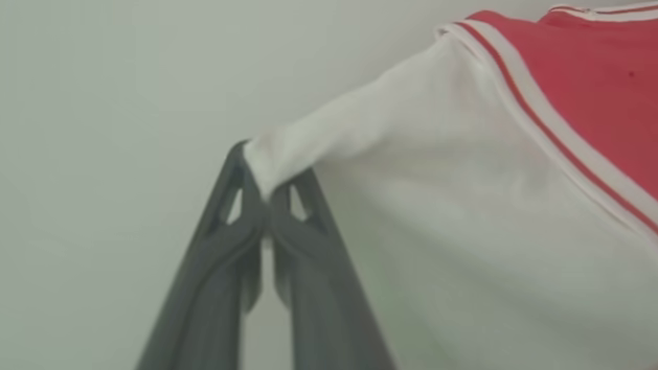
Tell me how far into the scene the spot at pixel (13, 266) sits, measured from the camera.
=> 27.2 centimetres
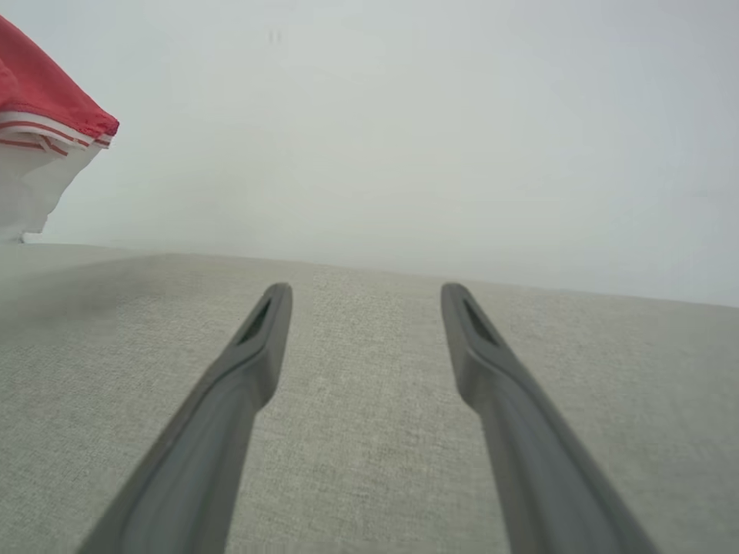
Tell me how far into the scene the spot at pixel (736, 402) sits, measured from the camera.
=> 24.2 centimetres
